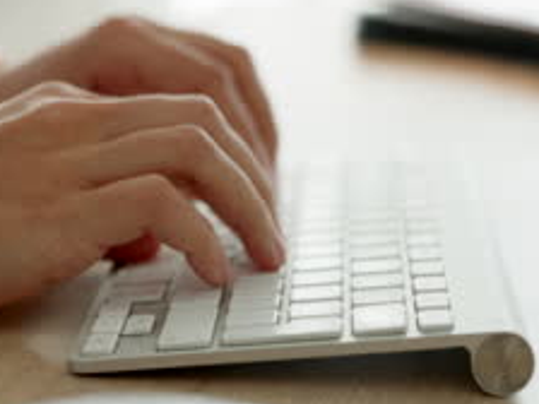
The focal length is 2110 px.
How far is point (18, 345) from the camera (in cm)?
61.2
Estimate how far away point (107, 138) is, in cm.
63.8
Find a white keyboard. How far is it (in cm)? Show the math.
Position in the image: (326, 284)
Edge pixels: (85, 323), (499, 260)
Size in pixels = √((499 - 85)² + (323 - 260)²) = 419 px
Physical size ≈ 12.1 cm
Distance from the camera = focal length × physical size / size in pixels = 2110 × 12.1 / 419 = 60.9 cm
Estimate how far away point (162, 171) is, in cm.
63.0
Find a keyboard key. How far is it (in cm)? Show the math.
Position in the image: (285, 333)
Edge pixels: (224, 337), (342, 325)
Size in pixels = √((342 - 224)² + (337 - 325)²) = 119 px
Physical size ≈ 3.3 cm
Distance from the camera = focal length × physical size / size in pixels = 2110 × 3.3 / 119 = 58.5 cm
